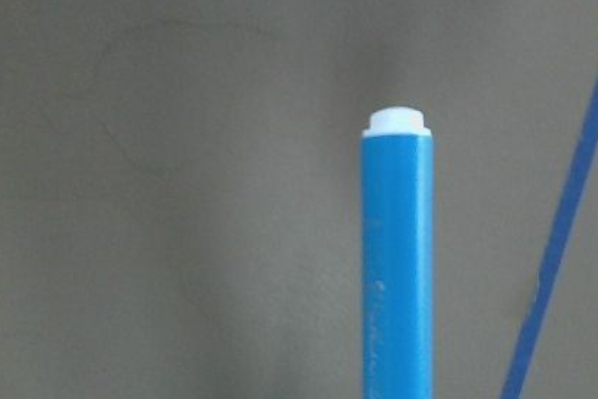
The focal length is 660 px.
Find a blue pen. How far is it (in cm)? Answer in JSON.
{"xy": [398, 139], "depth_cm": 16.7}
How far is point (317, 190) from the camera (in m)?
0.312
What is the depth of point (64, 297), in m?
0.317
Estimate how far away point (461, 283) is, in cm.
32.8
